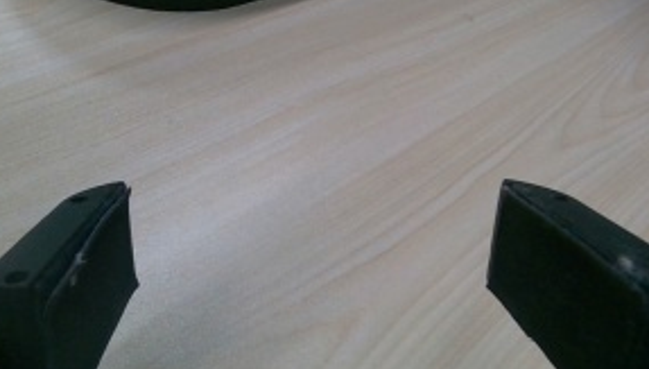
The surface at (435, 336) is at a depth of 17 centimeters.
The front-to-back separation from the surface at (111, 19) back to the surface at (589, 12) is 13 centimeters.
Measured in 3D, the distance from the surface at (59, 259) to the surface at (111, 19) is 15 centimeters.
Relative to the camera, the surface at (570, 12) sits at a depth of 30 centimeters.
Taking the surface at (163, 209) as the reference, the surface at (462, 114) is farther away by 7 centimeters.
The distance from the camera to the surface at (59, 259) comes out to 7 centimeters.
